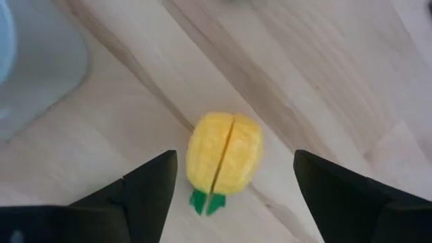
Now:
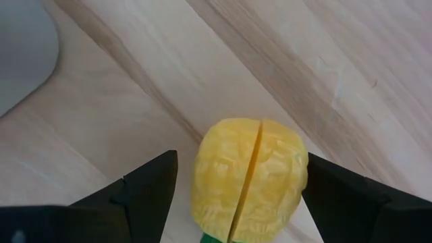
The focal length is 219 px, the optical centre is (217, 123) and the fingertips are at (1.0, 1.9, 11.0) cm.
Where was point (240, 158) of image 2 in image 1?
[220, 138]
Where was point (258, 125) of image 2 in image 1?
[231, 117]
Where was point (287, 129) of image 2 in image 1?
[251, 120]
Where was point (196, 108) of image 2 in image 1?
[185, 102]
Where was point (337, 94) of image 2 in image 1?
[289, 96]
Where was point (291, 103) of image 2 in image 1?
[255, 101]
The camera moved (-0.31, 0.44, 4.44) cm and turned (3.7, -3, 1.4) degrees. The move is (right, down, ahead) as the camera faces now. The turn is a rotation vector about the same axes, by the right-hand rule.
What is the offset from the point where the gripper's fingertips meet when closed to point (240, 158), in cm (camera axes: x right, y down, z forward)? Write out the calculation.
In image 1: (220, 138)
Lens distortion: small
Without the rotation = (220, 138) rotated by (-3.7, 3, -1.4) degrees = (232, 152)
Disparity in x = 232 - 240 = -8 px, too small to triangulate
Estimated depth ≈ 8.1 cm
Right of the camera = (x - centre x) * depth / focal length = (240 - 217) * 8.1 / 219 = 0.9 cm
Down from the camera = (y - centre y) * depth / focal length = (158 - 123) * 8.1 / 219 = 1.3 cm
From the fingertips = (right, down, depth) - fingertips = (0.9, 1.3, 8.1) - (1.0, 1.9, 11.0) = (-0.1, -0.6, -2.9) cm
Between the fingers? maybe
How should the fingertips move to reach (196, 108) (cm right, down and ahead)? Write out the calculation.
In image 1: (185, 102)
Lens distortion: small
Without the rotation = (185, 102) rotated by (-3.7, 3, -1.4) degrees = (196, 117)
Disparity in y = 117 - 108 = 9 px, too small to triangulate
Estimated depth ≈ 11.4 cm
Right of the camera = (x - centre x) * depth / focal length = (196 - 217) * 11.4 / 219 = -1.1 cm
Down from the camera = (y - centre y) * depth / focal length = (108 - 123) * 11.4 / 219 = -0.8 cm
From the fingertips = (right, down, depth) - fingertips = (-1.1, -0.8, 11.4) - (1.0, 1.9, 11.0) = (-2.1, -2.7, 0.4) cm
Between the fingers? no
